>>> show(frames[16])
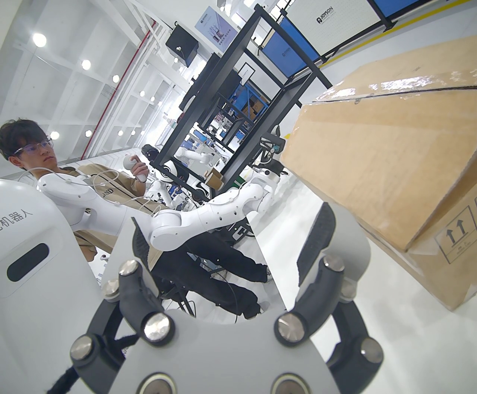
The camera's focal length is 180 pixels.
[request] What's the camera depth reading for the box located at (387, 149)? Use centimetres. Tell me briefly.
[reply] I'd estimate 15.2 centimeters.
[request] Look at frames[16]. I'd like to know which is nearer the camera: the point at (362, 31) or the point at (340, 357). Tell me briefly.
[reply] The closer one is the point at (340, 357).
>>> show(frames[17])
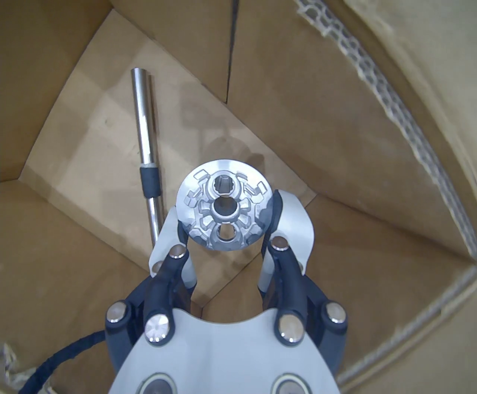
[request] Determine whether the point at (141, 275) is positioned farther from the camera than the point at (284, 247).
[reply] yep
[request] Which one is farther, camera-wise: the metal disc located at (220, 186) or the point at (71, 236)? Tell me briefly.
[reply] That would be the point at (71, 236).
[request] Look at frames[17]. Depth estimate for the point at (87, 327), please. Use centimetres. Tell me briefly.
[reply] The camera is 15.4 centimeters from the point at (87, 327).
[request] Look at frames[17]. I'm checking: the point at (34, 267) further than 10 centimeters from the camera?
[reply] yep
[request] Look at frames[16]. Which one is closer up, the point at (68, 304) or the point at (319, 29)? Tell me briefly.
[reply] The point at (68, 304).
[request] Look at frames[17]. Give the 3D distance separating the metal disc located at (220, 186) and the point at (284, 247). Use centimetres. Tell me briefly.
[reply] approx 4.8 centimeters
